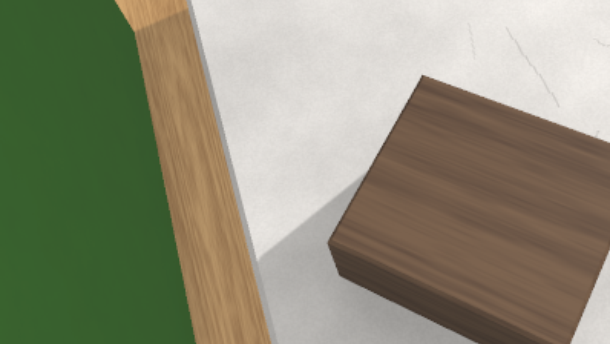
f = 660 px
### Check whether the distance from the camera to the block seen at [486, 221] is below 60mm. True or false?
False

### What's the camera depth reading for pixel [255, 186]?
197mm

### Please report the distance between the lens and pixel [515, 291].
143mm

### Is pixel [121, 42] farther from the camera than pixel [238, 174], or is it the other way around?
Pixel [121, 42]

